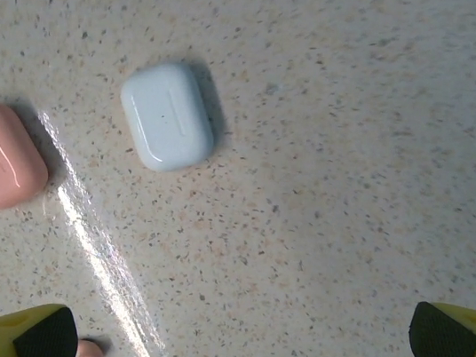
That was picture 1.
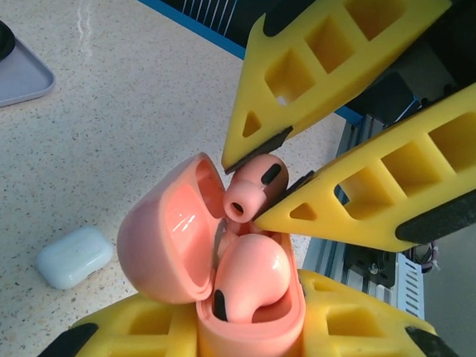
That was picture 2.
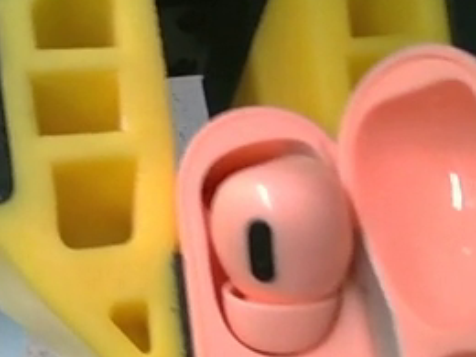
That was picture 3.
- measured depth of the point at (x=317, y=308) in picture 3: 7.8 cm
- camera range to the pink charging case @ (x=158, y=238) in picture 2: 5.2 cm
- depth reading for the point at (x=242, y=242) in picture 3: 7.5 cm
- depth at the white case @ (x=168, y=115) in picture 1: 19.2 cm
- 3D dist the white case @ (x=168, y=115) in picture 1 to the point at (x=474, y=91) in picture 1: 18.2 cm
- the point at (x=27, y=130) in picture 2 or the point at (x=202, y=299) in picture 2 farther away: the point at (x=27, y=130) in picture 2
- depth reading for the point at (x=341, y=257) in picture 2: 42.6 cm
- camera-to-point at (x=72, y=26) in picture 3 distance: 9.0 cm
